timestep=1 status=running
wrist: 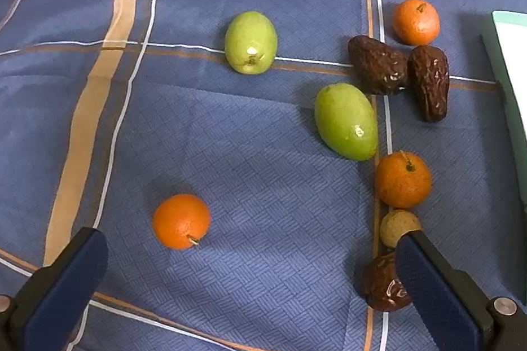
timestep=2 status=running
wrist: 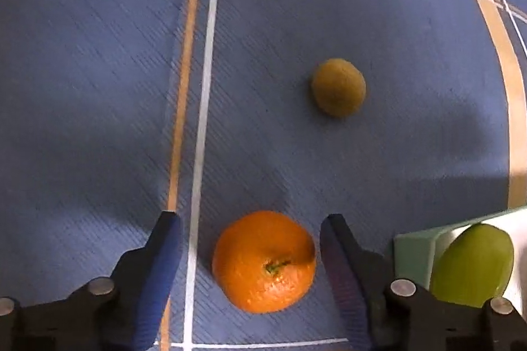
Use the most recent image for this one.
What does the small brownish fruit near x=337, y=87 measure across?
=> Something like 2.5 cm.
